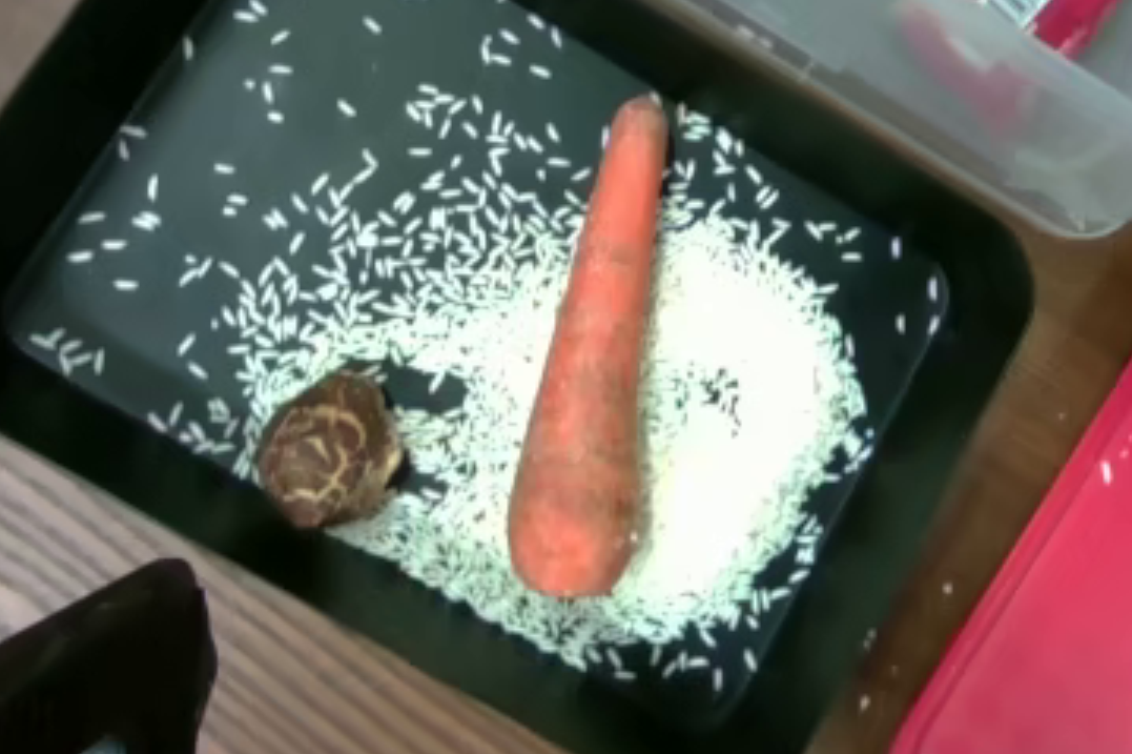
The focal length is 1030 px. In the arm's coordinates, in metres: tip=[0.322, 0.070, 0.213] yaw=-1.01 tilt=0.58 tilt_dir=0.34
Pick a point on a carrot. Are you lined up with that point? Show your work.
Carrot: pixel (575, 503)
Where the gripper would land: (610, 450)
Offset right in the image ≈ -0.009 m
Offset up in the image ≈ -0.013 m
Image right, in the arm's axes = (cos(yaw), sin(yaw)) = (cos(-1.01), sin(-1.01)) = (0.532, -0.847)
Image up, in the arm's axes = (-sin(yaw), cos(yaw)) = (0.847, 0.532)
Move = offset right · image right + offset up · image up = -0.009 · (0.532, -0.847) + (-0.013) · (0.847, 0.532) = (-0.016, 0.001) m
Target = tip + move = (0.322, 0.070) + (-0.016, 0.001) = (0.306, 0.071) m
Distance to move = √((-0.016)² + 0.001²) = 0.016 m
Lined up (within 0.02 m)? 0.016 < 0.02, so yes
